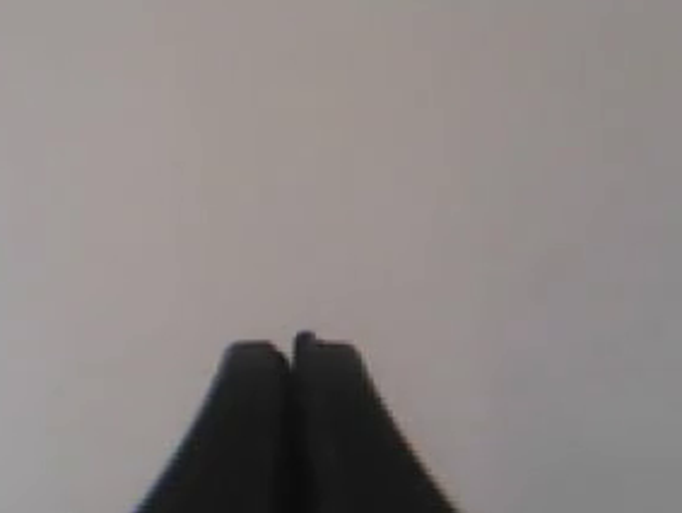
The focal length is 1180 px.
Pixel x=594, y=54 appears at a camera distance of 33.6 cm.
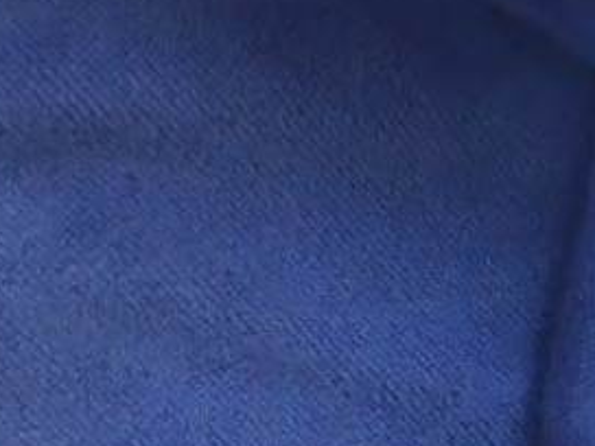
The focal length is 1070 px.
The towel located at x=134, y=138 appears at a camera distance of 14.5 cm.
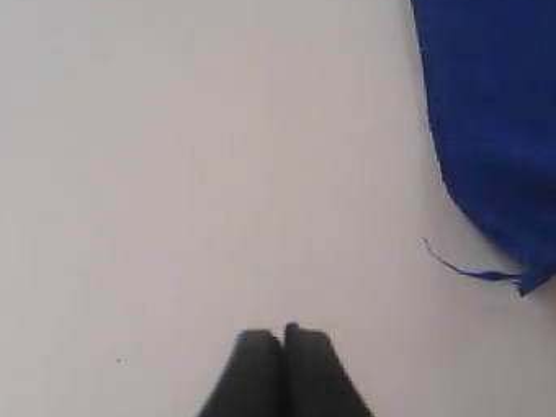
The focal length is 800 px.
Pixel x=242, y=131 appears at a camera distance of 34.8 cm.
